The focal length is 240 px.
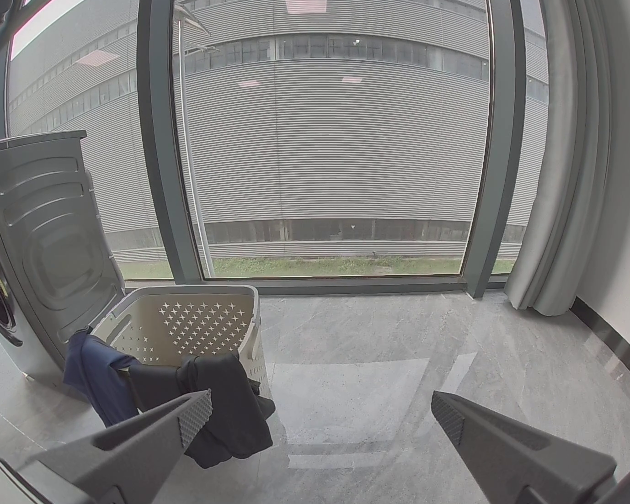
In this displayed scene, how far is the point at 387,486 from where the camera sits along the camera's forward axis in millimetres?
383

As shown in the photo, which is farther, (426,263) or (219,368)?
(426,263)

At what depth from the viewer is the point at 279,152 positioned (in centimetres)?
99.0

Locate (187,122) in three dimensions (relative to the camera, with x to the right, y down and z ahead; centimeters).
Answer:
(-56.4, -59.0, 91.9)

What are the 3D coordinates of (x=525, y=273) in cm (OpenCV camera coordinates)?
(99.5, 8.0, 89.3)

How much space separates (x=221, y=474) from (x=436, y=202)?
1.317 meters

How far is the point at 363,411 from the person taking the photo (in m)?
0.587

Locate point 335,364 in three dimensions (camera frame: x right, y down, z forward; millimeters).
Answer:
(72, 385, 756)

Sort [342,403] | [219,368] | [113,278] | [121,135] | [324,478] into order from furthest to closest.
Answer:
[121,135] → [113,278] → [342,403] → [324,478] → [219,368]

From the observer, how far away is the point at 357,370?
0.730 meters

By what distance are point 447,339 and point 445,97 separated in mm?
1042

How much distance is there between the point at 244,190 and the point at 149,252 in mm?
659

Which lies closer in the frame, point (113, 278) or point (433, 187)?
point (113, 278)

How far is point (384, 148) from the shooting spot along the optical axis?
3.220ft

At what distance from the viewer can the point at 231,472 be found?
16.31 inches

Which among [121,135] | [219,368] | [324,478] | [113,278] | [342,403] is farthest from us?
[121,135]

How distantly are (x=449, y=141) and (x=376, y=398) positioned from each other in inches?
43.14

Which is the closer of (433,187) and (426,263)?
(433,187)

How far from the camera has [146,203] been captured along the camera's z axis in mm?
1042

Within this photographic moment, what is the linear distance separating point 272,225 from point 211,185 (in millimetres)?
346

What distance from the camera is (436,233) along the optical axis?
1.138 metres

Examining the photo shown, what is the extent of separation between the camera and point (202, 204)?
107.6 centimetres

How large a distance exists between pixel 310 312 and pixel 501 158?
1.109 meters
